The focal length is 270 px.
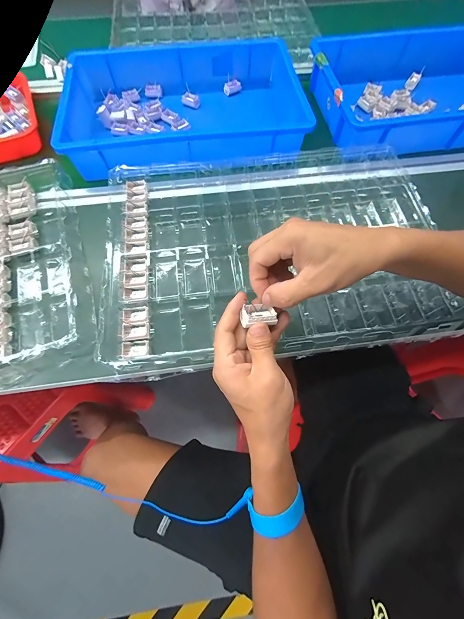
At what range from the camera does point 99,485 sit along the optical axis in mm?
363

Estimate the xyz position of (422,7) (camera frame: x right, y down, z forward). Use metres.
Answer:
(0.588, -0.932, 0.846)

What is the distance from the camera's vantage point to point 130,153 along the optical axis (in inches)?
18.56

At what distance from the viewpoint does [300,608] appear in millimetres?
244

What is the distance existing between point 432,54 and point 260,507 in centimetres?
92.6

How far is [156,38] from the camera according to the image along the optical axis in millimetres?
681

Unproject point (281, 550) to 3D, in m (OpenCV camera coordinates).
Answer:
(0.048, 0.236, 0.269)

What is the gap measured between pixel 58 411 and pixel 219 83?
32.64 inches

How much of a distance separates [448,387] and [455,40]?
1.089 metres

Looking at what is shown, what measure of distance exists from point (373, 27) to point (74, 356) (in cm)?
138.3

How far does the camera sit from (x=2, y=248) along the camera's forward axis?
416 millimetres

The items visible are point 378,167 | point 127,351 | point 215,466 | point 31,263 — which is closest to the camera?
point 127,351

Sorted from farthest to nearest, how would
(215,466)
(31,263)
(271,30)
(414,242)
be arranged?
1. (271,30)
2. (215,466)
3. (31,263)
4. (414,242)

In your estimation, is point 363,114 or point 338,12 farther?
point 338,12

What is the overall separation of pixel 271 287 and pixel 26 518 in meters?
1.191

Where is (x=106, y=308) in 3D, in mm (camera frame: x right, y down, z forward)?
(-172, -1, 377)

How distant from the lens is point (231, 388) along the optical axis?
25.5cm

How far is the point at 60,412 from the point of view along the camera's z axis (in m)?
0.646

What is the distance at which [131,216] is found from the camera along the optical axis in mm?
437

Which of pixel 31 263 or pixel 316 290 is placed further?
pixel 31 263

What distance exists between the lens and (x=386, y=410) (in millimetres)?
422

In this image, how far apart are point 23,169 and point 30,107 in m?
0.205

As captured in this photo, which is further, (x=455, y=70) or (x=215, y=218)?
(x=455, y=70)
